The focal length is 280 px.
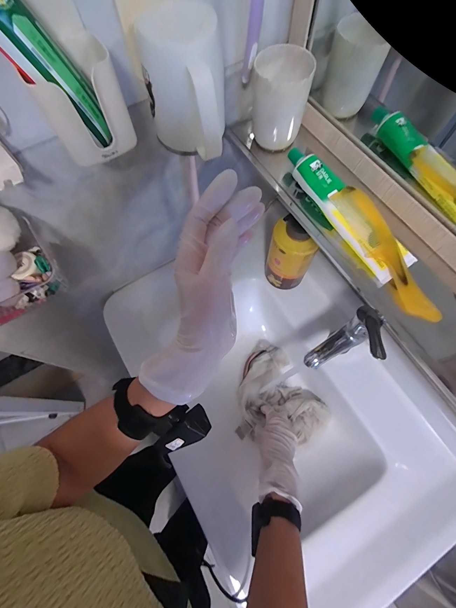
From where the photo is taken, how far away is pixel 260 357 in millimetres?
692

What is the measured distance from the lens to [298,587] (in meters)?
0.330

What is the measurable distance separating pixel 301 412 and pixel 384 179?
1.588ft

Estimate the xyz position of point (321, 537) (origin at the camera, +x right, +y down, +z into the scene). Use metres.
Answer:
(0.157, 0.393, 0.472)

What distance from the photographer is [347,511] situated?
0.489 metres

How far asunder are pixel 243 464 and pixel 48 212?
581mm

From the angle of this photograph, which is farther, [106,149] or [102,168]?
[102,168]

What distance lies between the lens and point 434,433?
50.0 centimetres

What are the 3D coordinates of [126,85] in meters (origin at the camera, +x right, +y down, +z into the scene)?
(-0.119, -0.255, 0.327)

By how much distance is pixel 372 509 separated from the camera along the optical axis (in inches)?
19.16

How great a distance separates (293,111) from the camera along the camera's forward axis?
0.363m

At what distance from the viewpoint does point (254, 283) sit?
0.667 metres

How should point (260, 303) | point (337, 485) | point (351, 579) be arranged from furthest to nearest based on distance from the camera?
point (260, 303) > point (337, 485) > point (351, 579)

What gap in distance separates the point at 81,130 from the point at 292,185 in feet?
0.875

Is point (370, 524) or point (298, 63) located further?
point (370, 524)

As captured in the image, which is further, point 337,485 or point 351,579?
point 337,485

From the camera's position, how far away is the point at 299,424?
0.617 metres

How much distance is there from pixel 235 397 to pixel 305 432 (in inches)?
6.84

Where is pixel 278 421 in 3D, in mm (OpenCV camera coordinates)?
(99, 227, 543)

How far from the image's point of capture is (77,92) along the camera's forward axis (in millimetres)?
259

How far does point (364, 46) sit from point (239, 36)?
6.11 inches

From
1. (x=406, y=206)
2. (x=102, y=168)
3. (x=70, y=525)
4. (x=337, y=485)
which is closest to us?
(x=70, y=525)
